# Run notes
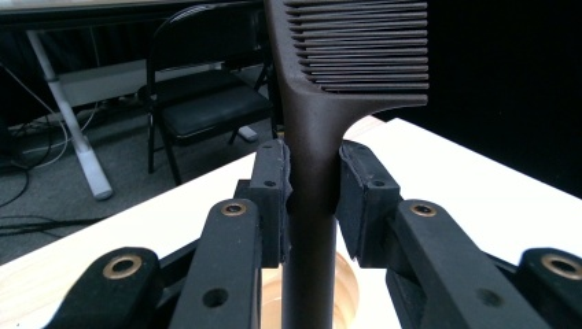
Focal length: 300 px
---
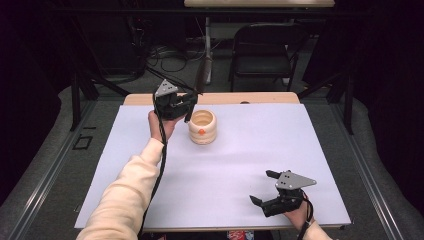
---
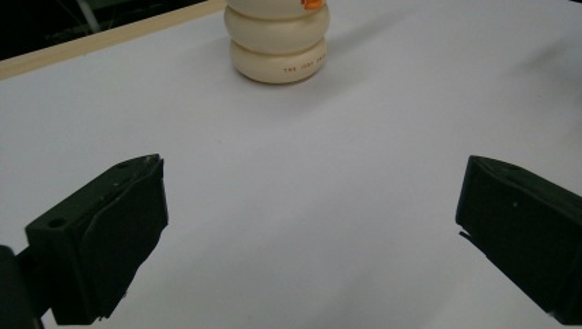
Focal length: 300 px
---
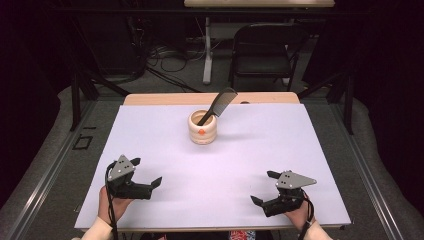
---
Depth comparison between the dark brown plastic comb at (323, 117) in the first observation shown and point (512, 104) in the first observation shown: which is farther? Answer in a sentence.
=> Point (512, 104) in the first observation shown is farther.
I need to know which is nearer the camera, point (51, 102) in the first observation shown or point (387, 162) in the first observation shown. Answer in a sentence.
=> Point (387, 162) in the first observation shown is nearer.
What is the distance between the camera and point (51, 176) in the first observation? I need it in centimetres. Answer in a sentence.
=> The camera is 132.3 centimetres from point (51, 176) in the first observation.
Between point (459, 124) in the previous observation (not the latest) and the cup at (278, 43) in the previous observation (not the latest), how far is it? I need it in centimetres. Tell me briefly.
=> approx 17.7 centimetres
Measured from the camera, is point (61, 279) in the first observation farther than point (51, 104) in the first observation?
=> Nope.
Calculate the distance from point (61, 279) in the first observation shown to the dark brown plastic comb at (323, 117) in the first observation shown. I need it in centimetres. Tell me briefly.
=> Close to 35.2 centimetres.
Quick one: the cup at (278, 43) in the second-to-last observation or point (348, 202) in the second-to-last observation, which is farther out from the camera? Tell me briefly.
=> the cup at (278, 43) in the second-to-last observation
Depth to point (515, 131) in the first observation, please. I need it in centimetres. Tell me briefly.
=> Around 85.6 centimetres.
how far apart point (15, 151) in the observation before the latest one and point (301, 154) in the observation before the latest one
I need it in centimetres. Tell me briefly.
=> Close to 23.3 centimetres.
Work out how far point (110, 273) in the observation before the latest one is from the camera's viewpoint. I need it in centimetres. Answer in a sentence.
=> I'd say 6.6 centimetres.
